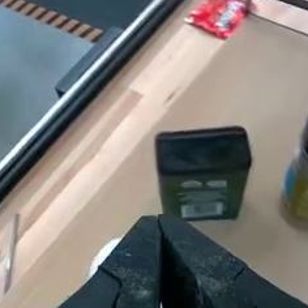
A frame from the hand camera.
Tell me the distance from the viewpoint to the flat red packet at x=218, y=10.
Approximately 64.6 centimeters.
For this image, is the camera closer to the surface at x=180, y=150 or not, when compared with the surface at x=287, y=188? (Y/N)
Y.
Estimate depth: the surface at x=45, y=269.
Approximately 30.7 centimeters.
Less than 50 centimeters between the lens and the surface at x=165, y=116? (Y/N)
Y.
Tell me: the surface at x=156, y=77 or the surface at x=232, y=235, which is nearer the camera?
The surface at x=232, y=235.
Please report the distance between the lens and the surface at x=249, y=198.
Approximately 32.8 centimeters.
